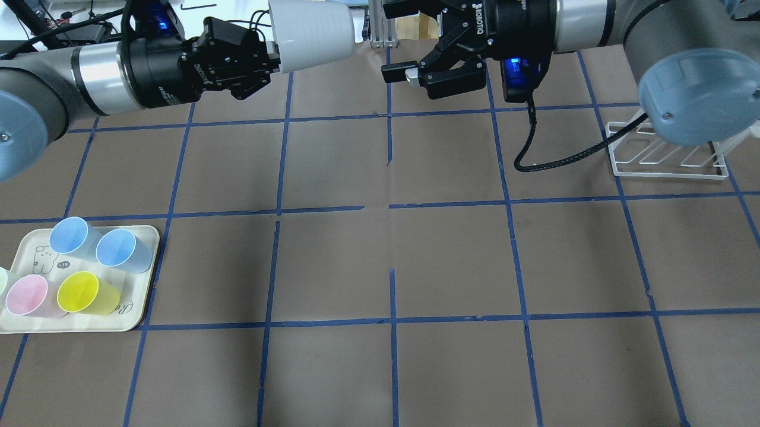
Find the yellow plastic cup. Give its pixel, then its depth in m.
(80, 292), 0.804 m
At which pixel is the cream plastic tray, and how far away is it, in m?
(133, 287), 0.835 m
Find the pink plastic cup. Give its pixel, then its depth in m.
(29, 295), 0.796 m
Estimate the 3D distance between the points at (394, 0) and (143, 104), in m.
0.302
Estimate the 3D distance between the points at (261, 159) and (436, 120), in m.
0.414
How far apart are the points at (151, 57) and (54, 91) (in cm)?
9.5
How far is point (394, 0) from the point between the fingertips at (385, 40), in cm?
4.7
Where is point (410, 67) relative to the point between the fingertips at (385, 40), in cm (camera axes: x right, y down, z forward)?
2.6, 4.1, -3.3
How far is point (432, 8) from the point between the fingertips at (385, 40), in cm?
6.2
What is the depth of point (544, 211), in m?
0.862
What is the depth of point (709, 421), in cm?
69.3
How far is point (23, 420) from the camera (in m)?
0.745
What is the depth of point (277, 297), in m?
0.820
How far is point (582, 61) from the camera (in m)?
1.017
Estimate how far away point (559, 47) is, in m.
0.411
